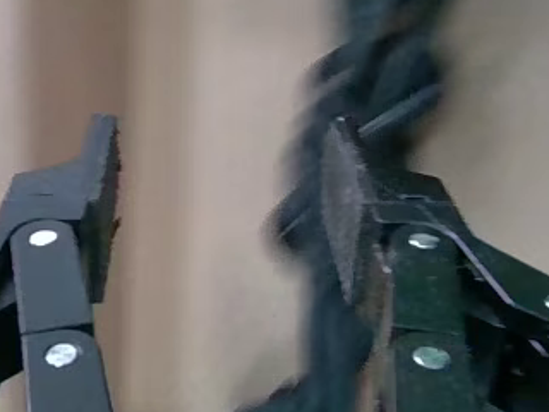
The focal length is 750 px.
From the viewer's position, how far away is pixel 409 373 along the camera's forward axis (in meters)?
0.098

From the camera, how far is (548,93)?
21.9 centimetres

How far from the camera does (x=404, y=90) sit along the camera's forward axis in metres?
0.219

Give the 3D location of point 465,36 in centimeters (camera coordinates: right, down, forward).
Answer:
(5.7, -5.1, 22.8)

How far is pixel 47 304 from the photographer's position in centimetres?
10.2

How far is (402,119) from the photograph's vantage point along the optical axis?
221 millimetres

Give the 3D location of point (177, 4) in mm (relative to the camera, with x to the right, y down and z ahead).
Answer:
(-36, -74, 267)

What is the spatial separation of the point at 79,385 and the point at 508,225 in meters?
0.164

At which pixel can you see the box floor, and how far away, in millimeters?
(206,23), 263 millimeters

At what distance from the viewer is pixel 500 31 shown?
0.731 ft

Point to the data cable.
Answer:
(393,6)

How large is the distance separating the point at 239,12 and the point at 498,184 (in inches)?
4.02

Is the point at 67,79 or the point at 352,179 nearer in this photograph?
the point at 352,179

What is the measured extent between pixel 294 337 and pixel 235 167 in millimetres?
61

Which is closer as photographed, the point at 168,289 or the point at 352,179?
the point at 352,179

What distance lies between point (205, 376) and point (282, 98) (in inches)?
4.04

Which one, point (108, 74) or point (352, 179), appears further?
point (108, 74)

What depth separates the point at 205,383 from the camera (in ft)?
0.892

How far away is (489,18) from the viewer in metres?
0.224
